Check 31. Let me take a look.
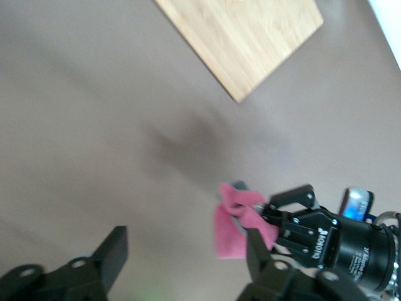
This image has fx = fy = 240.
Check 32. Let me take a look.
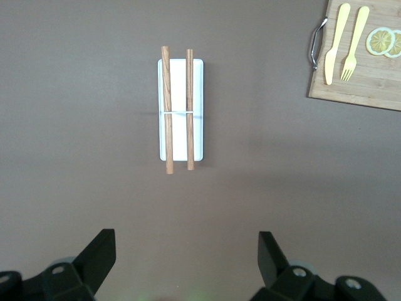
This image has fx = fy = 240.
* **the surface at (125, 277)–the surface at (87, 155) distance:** 35.0 cm.
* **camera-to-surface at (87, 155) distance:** 60.7 cm.
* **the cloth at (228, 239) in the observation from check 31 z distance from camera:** 27.0 cm.
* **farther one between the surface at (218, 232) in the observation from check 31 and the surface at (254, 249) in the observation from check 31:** The surface at (218, 232) in the observation from check 31.
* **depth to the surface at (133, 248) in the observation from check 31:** 57.7 cm.
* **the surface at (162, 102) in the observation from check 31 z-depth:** 48.1 cm.
